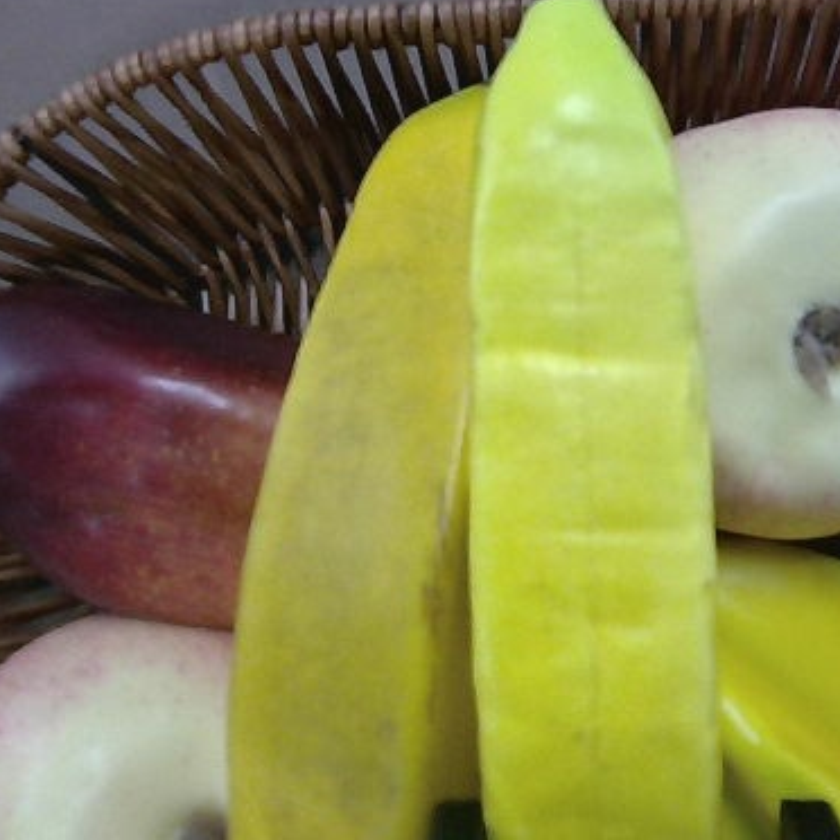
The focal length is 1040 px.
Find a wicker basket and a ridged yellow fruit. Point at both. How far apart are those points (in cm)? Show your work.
Wicker basket: pixel (186, 175), depth ≈ 22.8 cm
Ridged yellow fruit: pixel (592, 534), depth ≈ 13.6 cm
Gap across the image ≈ 10.2 cm
Depth gap = 22.8 - 13.6 = 9.2 cm
Total distance = √(gap across the image² + depth gap²) = √(10.2² + 9.2²) = 13.7 cm
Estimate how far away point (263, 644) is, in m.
0.158
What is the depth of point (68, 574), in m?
0.199
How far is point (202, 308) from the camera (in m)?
0.247
